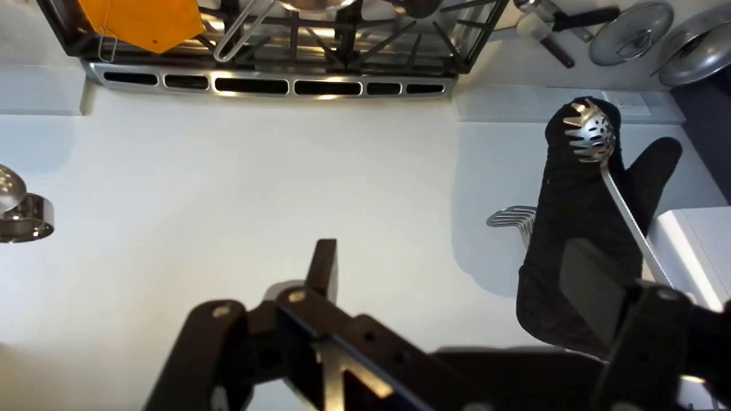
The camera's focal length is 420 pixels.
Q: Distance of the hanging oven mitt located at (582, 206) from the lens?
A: Approximately 22.4 inches.
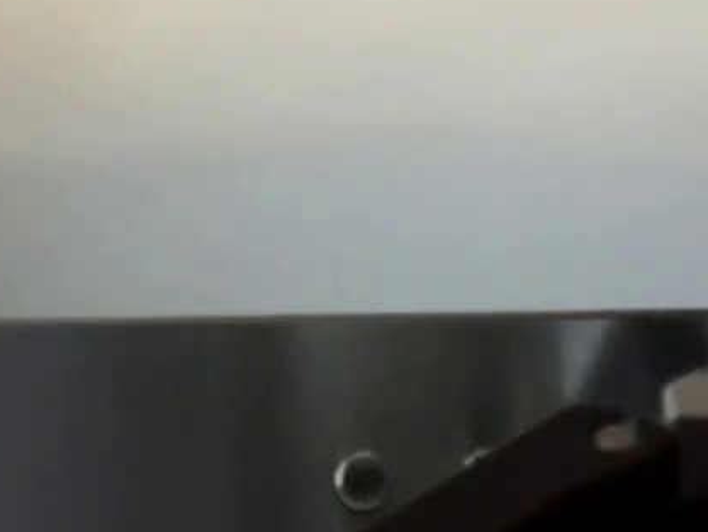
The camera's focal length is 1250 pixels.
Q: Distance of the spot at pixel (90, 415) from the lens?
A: Approximately 7.4 inches.
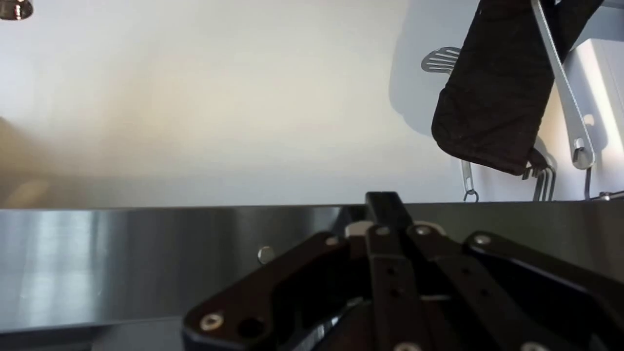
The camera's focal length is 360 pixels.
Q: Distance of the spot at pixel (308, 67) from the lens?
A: Approximately 28.8 inches.
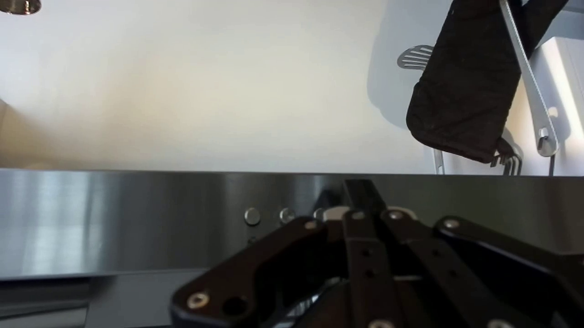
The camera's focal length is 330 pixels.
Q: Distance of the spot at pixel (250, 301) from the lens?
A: Approximately 3.4 inches.
